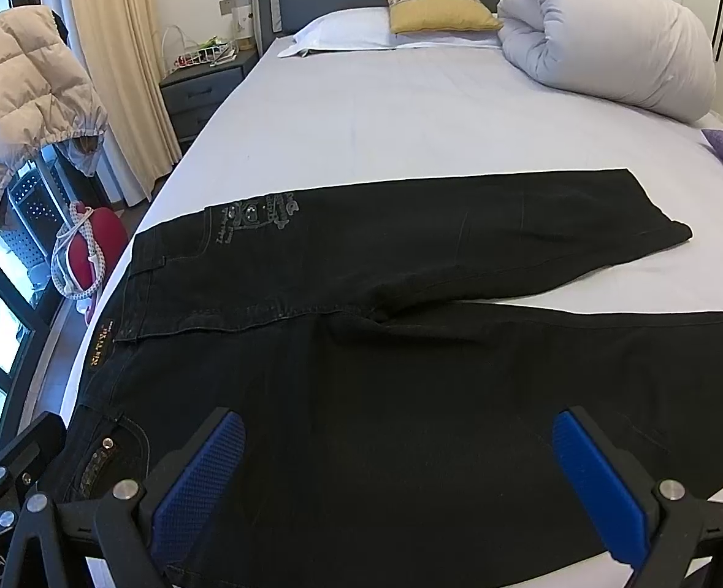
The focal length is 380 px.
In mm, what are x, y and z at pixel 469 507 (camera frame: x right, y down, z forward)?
(72, 150, 228)

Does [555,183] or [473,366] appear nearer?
[473,366]

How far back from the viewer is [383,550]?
0.214m

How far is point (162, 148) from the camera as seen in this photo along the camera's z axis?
1.913 meters

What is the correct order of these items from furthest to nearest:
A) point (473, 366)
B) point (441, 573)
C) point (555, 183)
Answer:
point (555, 183)
point (473, 366)
point (441, 573)

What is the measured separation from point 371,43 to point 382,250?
1449 millimetres

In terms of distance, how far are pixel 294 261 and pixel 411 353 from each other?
0.161 m

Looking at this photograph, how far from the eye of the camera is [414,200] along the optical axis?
453mm

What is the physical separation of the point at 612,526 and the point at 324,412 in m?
0.244

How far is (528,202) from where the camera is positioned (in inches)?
17.29

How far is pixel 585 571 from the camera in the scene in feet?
0.599

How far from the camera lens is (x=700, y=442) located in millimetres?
220

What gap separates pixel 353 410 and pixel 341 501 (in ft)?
0.241

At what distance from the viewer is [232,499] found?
242mm

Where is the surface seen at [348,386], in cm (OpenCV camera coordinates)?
(-1.1, 7.5, 30.1)

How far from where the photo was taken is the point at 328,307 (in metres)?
0.347

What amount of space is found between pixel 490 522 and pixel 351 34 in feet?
5.871

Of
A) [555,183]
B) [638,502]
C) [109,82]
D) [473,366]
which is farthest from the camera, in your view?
[109,82]

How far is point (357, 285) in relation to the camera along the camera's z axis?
0.361 m

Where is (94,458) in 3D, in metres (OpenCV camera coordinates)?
(-0.240, 0.140, 0.249)

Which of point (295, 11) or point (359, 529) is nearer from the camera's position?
point (359, 529)

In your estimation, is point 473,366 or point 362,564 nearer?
point 362,564

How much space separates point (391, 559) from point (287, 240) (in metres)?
0.333
